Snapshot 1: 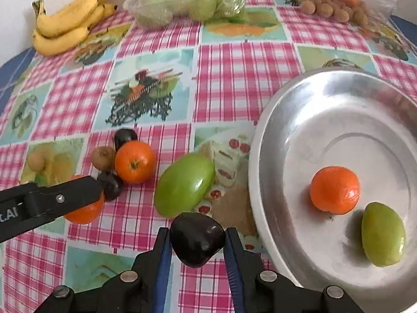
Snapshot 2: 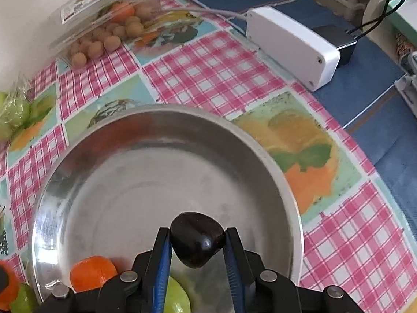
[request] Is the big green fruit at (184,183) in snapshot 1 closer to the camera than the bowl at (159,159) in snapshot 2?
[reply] Yes
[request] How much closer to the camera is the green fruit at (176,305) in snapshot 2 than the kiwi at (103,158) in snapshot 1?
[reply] 6.8 cm
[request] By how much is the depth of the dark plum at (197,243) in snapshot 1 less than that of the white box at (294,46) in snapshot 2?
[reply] 8.2 cm
